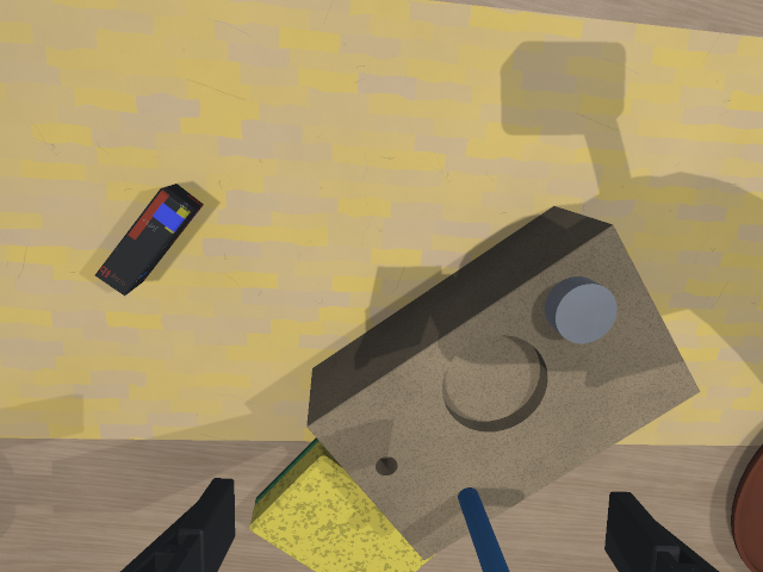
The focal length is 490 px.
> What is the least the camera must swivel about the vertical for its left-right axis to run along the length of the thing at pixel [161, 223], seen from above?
roughly 49°
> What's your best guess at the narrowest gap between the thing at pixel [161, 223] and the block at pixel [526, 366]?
roughly 10 centimeters
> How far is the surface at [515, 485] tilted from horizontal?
roughly 0°
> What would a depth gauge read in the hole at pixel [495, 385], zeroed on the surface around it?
roughly 1 centimeter
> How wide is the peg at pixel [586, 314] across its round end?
roughly 3 centimeters
